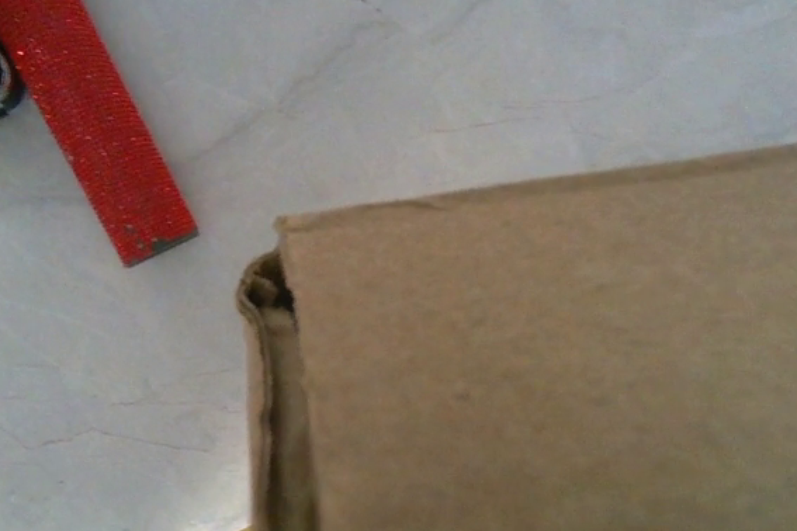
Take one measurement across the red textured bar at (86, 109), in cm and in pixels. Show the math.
Actual size ≈ 3.6 cm
Endpoints: (51, 129), (125, 88)
Size in the image = √((125 - 51)² + (129 - 88)²) = 85 px
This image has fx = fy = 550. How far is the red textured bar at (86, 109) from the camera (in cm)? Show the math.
Distance from the camera = focal length × actual size / size in the image = 550 × 3.6 / 85 = 23.3 cm
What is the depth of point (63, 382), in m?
0.281
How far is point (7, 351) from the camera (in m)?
0.275
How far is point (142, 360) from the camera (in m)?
0.285
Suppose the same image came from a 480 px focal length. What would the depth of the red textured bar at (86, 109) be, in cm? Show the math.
Distance from the camera = focal length × actual size / size in the image = 480 × 3.6 / 85 = 20.3 cm
